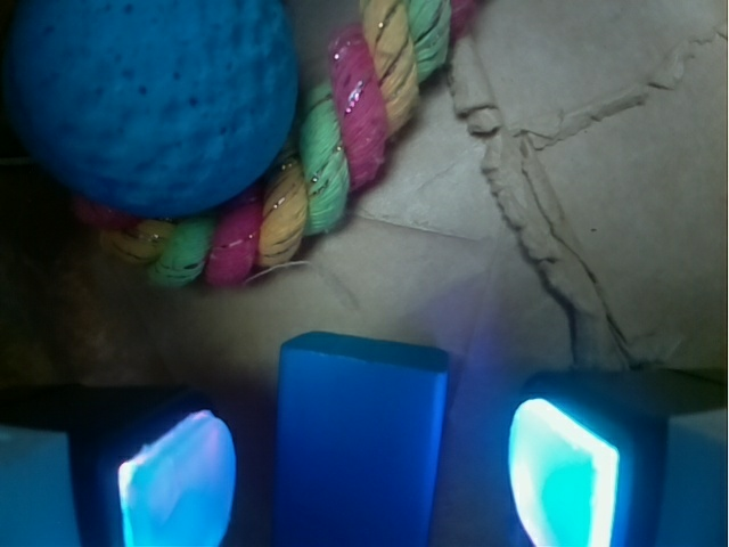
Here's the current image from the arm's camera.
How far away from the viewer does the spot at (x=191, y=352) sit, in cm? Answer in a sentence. Relative to the camera, the spot at (x=191, y=352) sits at a depth of 9.6 cm.
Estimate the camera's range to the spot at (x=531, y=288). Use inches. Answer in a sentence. The distance from the camera to the spot at (x=531, y=288) is 3.1 in.
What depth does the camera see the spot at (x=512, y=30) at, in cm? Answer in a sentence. The spot at (x=512, y=30) lies at roughly 7.5 cm from the camera.
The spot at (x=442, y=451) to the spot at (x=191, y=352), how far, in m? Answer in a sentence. Measured point to point, the spot at (x=442, y=451) and the spot at (x=191, y=352) are 0.067 m apart.
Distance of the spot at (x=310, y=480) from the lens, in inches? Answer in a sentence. The range from the camera to the spot at (x=310, y=480) is 3.0 in.
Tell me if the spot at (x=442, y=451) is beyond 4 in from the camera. no
